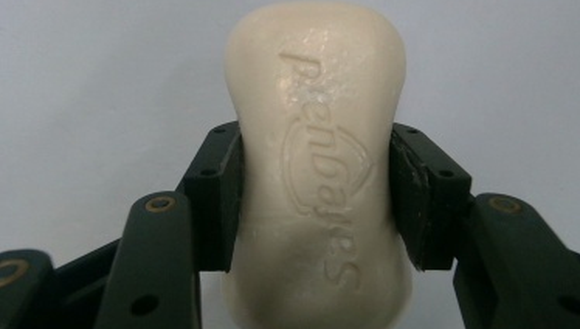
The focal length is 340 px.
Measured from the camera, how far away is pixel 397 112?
0.136m

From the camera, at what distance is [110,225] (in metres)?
0.130

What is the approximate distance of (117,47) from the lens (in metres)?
0.135

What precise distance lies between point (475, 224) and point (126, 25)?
0.468ft

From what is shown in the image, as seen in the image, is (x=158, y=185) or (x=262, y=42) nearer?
(x=262, y=42)

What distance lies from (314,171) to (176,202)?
3.6cm

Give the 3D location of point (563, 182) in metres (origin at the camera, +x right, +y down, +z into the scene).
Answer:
(0.112, 0.007, 0.136)

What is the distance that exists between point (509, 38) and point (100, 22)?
17.1 centimetres

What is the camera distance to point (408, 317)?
13.0 cm

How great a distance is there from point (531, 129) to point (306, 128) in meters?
0.106

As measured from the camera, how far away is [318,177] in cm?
9.1

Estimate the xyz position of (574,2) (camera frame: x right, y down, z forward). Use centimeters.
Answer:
(12.3, -7.0, 14.2)

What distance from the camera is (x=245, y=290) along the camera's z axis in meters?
0.094

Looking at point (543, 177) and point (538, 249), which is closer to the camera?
point (538, 249)

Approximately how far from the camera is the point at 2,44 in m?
0.134

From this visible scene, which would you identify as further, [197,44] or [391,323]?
[197,44]

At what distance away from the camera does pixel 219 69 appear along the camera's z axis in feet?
0.445

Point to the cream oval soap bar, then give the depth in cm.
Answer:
[320,163], 9.1 cm
